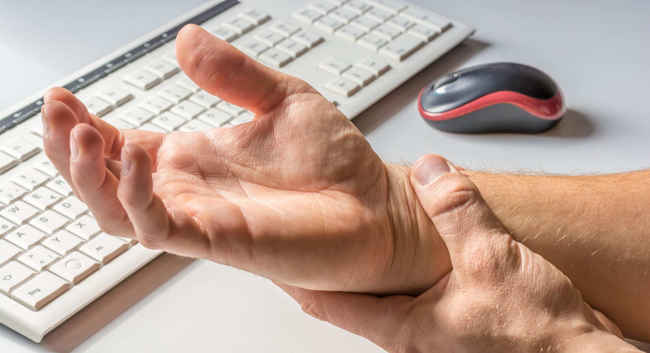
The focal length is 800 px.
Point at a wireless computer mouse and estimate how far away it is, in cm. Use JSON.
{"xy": [493, 100], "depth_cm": 47.5}
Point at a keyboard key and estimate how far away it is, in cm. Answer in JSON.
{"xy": [40, 291], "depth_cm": 36.2}
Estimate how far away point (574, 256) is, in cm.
41.0
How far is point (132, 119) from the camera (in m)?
0.449
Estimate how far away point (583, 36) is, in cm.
58.9
